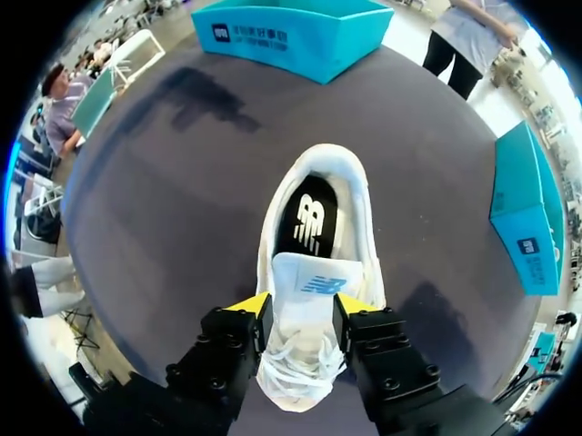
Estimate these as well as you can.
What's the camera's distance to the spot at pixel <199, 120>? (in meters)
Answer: 0.25 m.
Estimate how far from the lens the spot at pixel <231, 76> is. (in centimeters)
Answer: 27 cm.
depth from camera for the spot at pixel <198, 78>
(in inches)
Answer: 11 in.
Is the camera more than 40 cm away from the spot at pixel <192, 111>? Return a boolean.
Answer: False
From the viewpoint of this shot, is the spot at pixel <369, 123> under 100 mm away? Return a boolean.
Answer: False
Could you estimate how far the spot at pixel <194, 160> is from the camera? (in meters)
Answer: 0.24 m.
